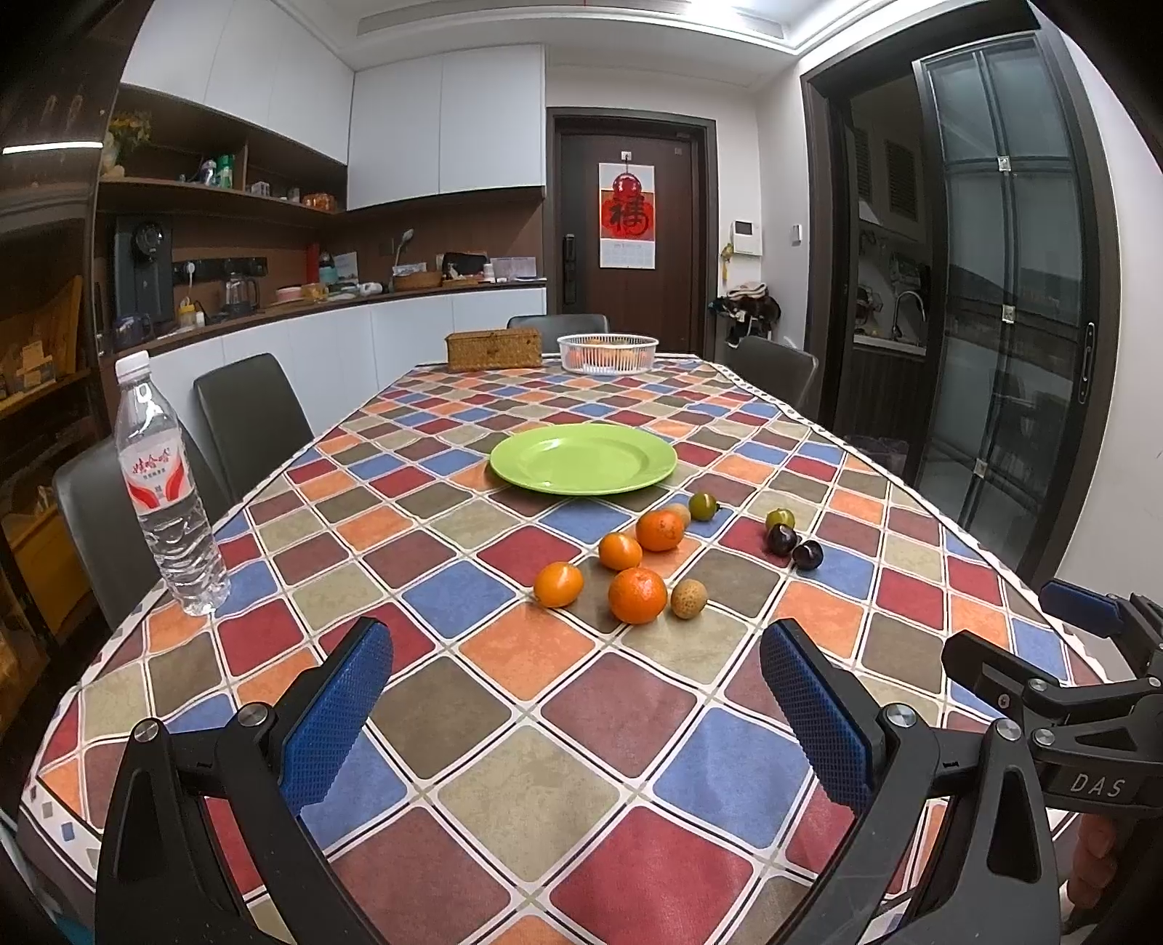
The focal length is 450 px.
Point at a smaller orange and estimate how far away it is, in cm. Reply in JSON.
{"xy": [559, 584], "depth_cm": 30.4}
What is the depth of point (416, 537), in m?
0.399
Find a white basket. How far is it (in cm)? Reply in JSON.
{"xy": [609, 352], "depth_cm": 101.7}
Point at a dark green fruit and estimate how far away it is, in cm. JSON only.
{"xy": [703, 505], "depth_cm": 41.3}
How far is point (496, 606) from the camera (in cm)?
31.5
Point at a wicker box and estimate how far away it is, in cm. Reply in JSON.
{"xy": [494, 349], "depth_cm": 112.2}
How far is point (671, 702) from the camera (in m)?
0.234
